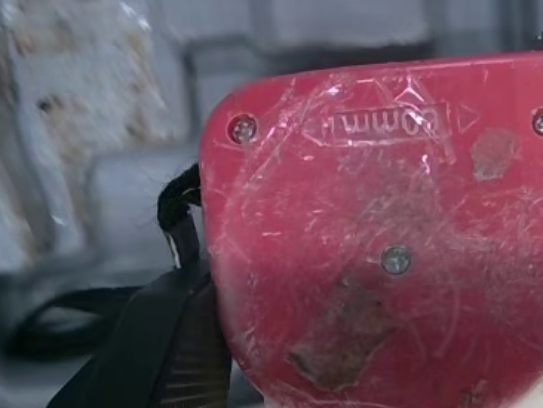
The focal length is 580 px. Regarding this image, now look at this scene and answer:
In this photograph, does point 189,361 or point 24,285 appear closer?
point 189,361

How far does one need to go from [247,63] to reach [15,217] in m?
0.050

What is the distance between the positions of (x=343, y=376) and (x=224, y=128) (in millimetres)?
40

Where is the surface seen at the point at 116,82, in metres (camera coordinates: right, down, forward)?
(-0.028, -0.022, 0.112)

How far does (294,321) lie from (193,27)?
0.060 m

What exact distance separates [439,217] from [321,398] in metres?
0.032

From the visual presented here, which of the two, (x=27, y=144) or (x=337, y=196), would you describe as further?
(x=27, y=144)

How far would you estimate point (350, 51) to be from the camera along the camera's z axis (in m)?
0.114

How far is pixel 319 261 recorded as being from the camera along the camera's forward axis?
85 millimetres

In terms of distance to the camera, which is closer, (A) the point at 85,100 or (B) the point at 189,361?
(B) the point at 189,361

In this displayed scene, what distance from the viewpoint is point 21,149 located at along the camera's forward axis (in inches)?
4.36

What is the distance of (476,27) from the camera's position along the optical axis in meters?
0.112

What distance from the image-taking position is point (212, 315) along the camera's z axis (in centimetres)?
8.8

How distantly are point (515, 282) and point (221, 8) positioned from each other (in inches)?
2.84

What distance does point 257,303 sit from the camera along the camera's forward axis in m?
0.086

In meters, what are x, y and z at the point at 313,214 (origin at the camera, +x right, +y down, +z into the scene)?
(0.006, 0.001, 0.085)

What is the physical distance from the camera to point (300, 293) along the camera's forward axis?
0.085 metres

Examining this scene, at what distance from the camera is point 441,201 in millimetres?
83

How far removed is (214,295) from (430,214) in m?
0.034

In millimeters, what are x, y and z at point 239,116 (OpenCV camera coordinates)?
(-4, -13, 87)

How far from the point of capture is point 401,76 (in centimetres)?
8.5
